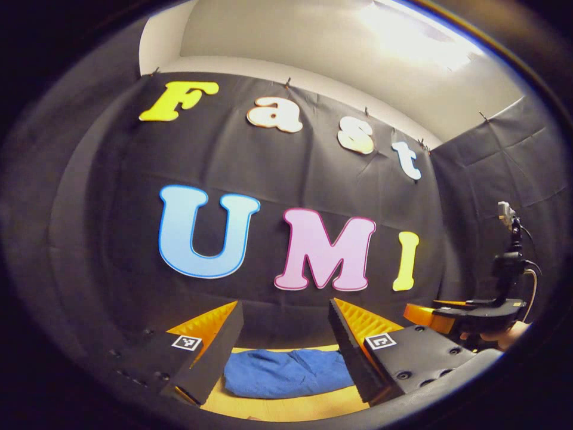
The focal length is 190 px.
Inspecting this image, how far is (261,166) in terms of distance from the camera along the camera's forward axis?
20.60 inches

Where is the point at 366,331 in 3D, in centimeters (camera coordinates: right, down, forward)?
(4.4, 7.0, 7.8)

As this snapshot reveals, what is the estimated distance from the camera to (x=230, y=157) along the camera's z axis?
50.2 centimetres

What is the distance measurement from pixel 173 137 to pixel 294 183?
407 millimetres

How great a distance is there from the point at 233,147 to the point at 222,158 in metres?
0.05

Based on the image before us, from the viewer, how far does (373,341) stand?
0.06m

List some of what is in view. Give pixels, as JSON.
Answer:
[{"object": "light wooden table", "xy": [285, 409]}, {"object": "blue garment", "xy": [287, 373]}]

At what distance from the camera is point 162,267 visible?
39.0 centimetres

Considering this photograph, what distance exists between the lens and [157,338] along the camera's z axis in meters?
0.06

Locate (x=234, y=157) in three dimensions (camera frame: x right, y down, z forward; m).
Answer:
(-0.147, -0.184, 0.505)

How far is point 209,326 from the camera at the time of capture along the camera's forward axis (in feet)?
0.28

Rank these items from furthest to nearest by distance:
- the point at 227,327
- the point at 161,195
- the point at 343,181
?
1. the point at 343,181
2. the point at 161,195
3. the point at 227,327

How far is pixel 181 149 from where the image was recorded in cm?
46.2

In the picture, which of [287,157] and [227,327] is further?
[287,157]

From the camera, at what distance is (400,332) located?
0.06 meters

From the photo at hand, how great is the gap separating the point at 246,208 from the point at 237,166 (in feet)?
0.45

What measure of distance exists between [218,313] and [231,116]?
618 mm

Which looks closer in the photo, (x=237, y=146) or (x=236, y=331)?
(x=236, y=331)
